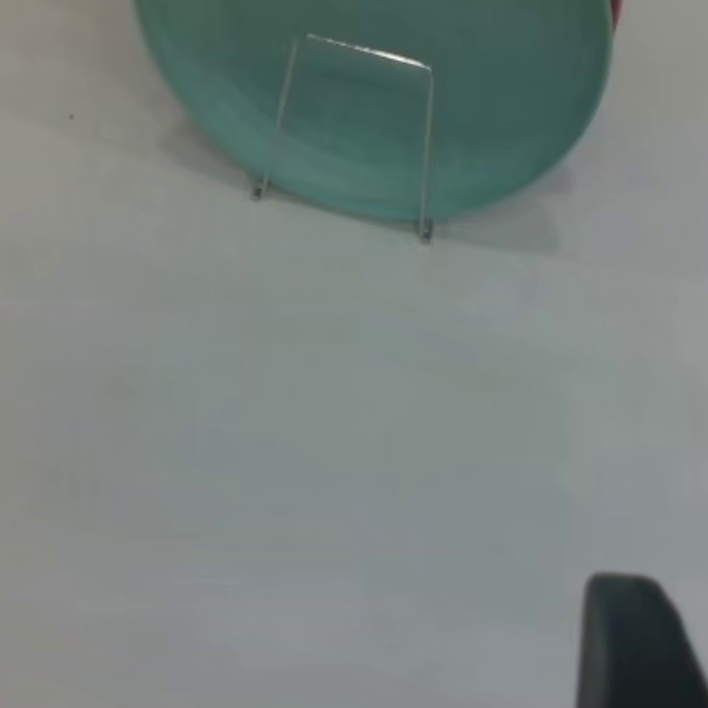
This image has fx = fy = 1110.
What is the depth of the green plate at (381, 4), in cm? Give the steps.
Real size ≈ 20.1 cm
Edge pixels: (169, 85), (604, 85)
Apparent size = 604 − 169 = 435 px
Distance = focal length × real size / apparent size = 1110 × 20.1 / 435 = 51.3 cm
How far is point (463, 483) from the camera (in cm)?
47.2
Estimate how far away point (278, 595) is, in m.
0.439
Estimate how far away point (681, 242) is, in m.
0.553
